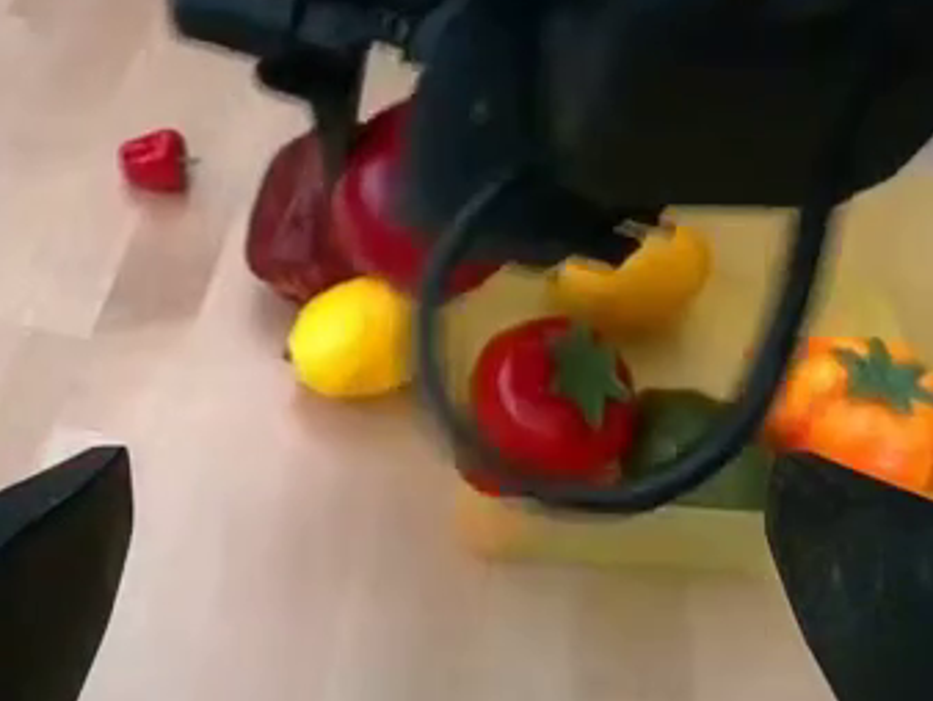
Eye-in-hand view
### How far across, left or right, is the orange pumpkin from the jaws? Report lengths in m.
right by 0.186m

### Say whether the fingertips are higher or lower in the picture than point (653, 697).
higher

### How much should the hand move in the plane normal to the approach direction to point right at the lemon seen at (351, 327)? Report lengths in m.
left by 0.021m and down by 0.072m

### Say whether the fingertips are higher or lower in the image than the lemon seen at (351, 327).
lower

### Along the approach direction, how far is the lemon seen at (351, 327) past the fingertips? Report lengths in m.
0.266m

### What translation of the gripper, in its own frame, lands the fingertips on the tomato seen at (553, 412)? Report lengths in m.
right by 0.058m, down by 0.090m and forward by 0.217m

